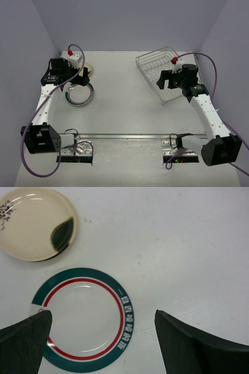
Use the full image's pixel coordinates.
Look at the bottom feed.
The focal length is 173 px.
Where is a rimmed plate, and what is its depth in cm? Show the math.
Pixel: (84, 318)
Edge pixels: (69, 269), (100, 369)
Apparent span = sqrt((100 - 69)^2 + (369 - 269)^2) = 105 px
Physical span: about 21.6 cm
Distance from the camera = focal length * physical span / apparent span = 173 * 21.6 / 105 = 35.6 cm
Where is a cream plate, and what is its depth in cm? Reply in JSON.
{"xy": [33, 222], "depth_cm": 33.9}
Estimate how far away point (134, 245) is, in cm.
36.5
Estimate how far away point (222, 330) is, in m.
0.367
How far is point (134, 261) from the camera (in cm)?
36.4
